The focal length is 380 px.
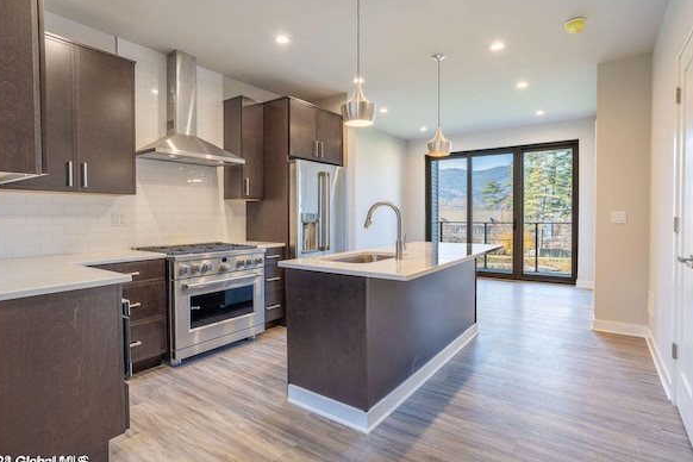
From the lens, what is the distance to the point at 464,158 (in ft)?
24.0

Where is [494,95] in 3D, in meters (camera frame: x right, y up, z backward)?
(1.95, 1.78, -4.95)

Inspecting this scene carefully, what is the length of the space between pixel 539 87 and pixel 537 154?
7.25 feet

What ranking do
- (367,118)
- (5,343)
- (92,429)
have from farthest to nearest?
(367,118)
(92,429)
(5,343)

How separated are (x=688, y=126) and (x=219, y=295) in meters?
3.51

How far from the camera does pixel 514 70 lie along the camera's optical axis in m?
4.09

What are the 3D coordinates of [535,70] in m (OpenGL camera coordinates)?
(2.06, 1.75, -4.10)

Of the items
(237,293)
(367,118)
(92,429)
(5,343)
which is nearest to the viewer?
(5,343)

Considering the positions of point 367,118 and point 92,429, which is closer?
point 92,429

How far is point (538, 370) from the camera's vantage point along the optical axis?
289 centimetres

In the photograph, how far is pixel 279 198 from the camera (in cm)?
415

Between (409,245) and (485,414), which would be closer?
(485,414)

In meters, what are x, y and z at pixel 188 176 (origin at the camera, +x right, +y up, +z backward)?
(-1.62, 0.56, -3.89)

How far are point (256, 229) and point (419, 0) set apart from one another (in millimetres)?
2810

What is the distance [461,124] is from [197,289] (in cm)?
523

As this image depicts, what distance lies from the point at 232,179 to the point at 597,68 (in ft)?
13.2

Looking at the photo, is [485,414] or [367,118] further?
[367,118]

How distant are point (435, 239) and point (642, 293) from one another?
4291mm

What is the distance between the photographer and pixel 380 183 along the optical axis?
6999 millimetres

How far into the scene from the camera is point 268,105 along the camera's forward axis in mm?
4285

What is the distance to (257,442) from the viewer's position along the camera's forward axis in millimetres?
2009

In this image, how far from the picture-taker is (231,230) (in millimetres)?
4329

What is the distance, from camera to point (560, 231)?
6.48m
